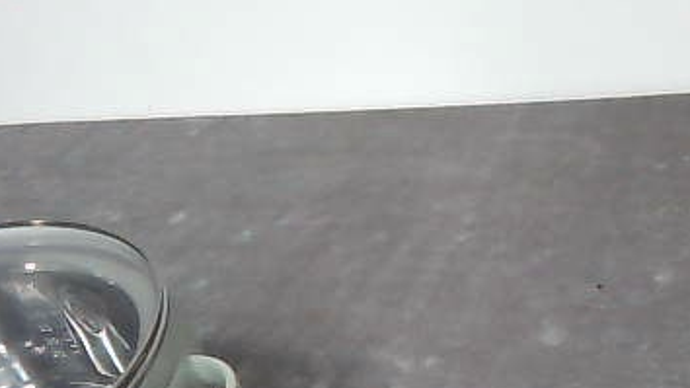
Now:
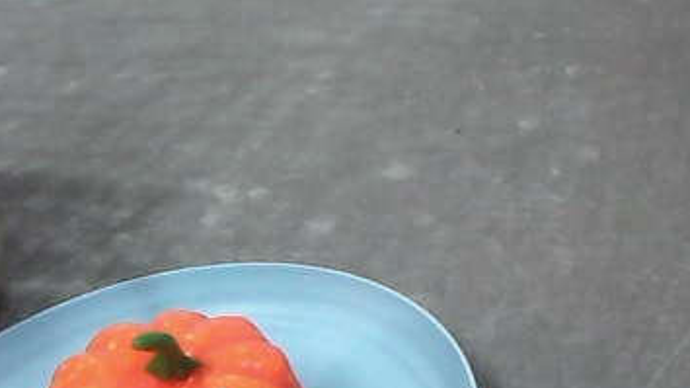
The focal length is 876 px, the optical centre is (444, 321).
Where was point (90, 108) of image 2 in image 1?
[267, 261]
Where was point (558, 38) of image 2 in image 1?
[679, 168]
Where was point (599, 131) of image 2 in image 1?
out of view
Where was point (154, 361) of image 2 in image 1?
out of view
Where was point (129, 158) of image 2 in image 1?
[313, 322]
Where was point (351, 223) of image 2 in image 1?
out of view
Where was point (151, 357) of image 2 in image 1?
out of view
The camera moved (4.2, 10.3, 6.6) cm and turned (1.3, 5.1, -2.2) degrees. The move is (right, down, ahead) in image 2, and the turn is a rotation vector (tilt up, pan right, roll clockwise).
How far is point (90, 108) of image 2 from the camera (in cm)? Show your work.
Match in image 1: (267, 261)
Lens distortion: small
Corrected for the turn = (267, 261) rotated by (-1.3, -5.1, 2.2) degrees = (187, 271)
Disparity in y = 271 - 108 = 163 px
Pixels from centre = 271 - 321 = -50 px
Depth = (focal length * move down - pixels from centre * move ahead) / disparity = (876 * 10.3 - (-50) * 6.6) / 163 = (9022.8 - (-330)) / 163 = 9352.8 / 163 = 57.4 cm
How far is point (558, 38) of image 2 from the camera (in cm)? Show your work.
Match in image 1: (679, 168)
Lens distortion: small
Corrected for the turn = (679, 168) rotated by (-1.3, -5.1, 2.2) degrees = (602, 199)
Disparity in y = 199 - 38 = 161 px
Pixels from centre = 199 - 321 = -122 px
Depth = (focal length * move down - pixels from centre * move ahead) / disparity = (876 * 10.3 - (-122) * 6.6) / 161 = (9022.8 - (-805.2)) / 161 = 9828 / 161 = 61.0 cm
